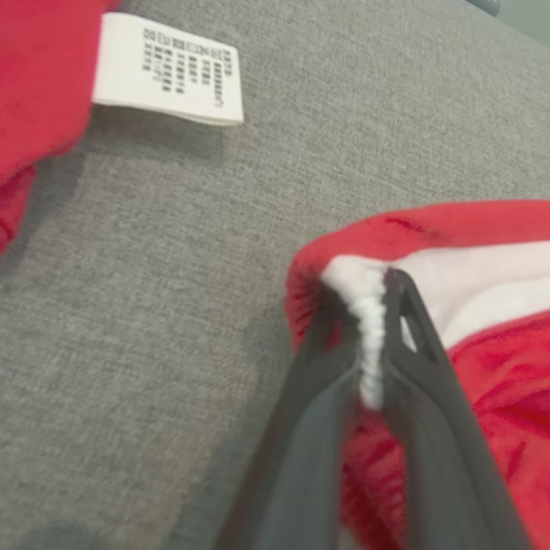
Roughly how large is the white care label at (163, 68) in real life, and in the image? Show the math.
Physical size ~ 3.1 cm
Edge pixels: (98, 56), (239, 82)
Size in pixels = sqrt((239 - 98)**2 + (82 - 56)**2) = 143 px
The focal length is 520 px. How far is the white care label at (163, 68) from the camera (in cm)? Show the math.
Distance = focal length * physical size / size in pixels = 520 * 3.1 / 143 = 11.3 cm
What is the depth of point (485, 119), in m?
0.197
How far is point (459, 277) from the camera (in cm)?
13.7
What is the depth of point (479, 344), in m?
0.132
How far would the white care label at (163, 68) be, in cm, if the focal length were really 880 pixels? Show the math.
Distance = focal length * physical size / size in pixels = 880 * 3.1 / 143 = 19.1 cm
